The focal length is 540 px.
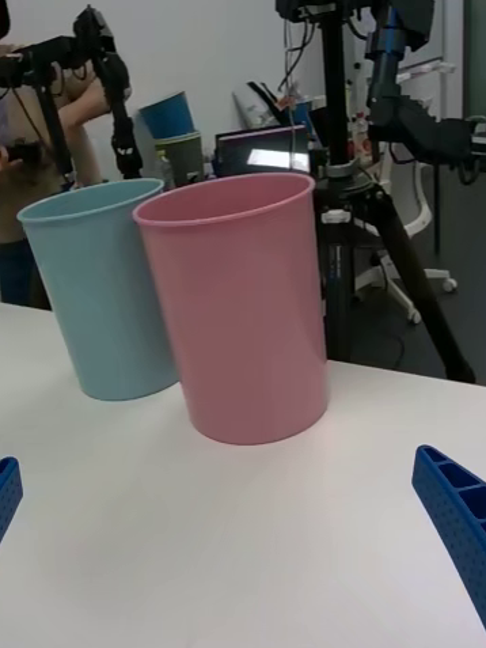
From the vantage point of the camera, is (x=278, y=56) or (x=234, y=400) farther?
(x=278, y=56)

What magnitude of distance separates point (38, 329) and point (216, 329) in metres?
0.492

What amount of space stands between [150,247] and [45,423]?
0.844 ft

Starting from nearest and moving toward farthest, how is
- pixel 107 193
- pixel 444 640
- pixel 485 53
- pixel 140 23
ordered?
pixel 444 640, pixel 107 193, pixel 140 23, pixel 485 53

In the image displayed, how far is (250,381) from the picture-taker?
47.4 centimetres

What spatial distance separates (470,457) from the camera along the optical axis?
0.443m

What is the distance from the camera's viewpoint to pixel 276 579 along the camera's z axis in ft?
1.200

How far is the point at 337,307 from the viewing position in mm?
900

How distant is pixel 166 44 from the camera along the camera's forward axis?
7.128 ft

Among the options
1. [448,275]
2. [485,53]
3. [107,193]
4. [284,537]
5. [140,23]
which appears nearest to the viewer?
[284,537]

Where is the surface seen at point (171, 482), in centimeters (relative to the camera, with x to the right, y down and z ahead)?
(-6.3, 13.9, 46.8)

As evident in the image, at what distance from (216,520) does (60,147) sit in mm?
1085

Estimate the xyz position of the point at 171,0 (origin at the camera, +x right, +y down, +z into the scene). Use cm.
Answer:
(-29.5, -134.1, 216.2)

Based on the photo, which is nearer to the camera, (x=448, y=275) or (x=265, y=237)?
(x=265, y=237)

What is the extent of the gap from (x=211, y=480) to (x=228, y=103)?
2388 millimetres

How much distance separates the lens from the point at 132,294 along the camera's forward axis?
0.561 meters

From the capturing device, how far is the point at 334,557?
14.75 inches

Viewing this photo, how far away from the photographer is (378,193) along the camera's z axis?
84.8cm

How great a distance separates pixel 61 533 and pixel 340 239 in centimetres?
61.6

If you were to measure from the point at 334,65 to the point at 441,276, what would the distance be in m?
1.923

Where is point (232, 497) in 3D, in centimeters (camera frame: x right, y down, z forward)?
(-0.9, 14.3, 44.1)

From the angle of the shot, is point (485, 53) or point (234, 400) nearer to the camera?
point (234, 400)

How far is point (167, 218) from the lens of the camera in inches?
21.39
